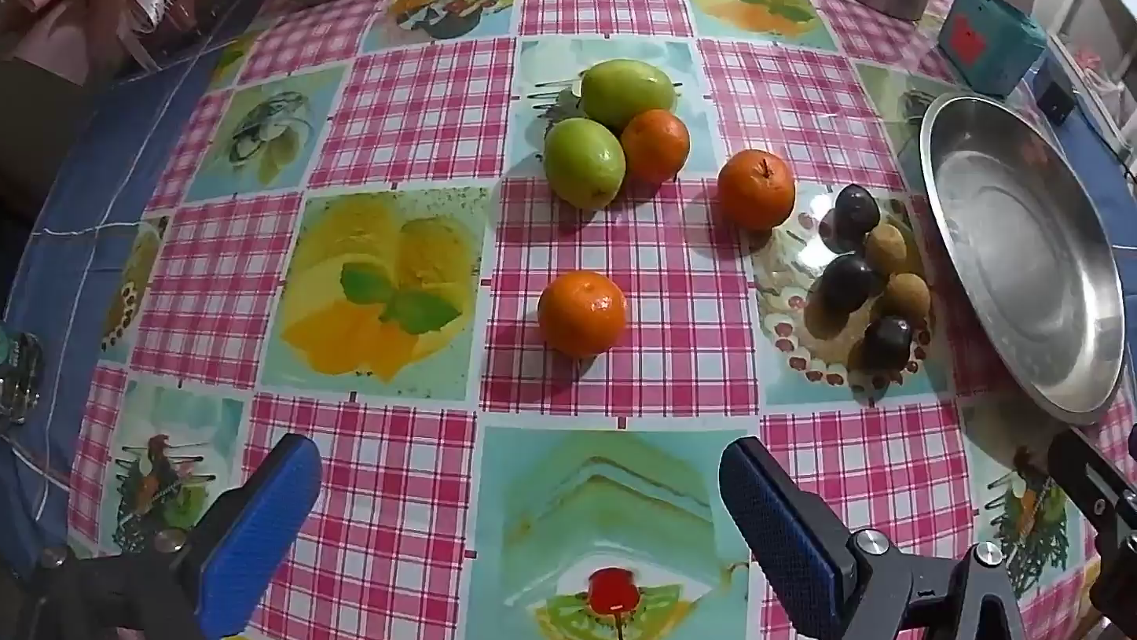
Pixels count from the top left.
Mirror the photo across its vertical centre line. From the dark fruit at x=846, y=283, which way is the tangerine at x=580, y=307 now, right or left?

right

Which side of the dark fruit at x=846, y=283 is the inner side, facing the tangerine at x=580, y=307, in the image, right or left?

left

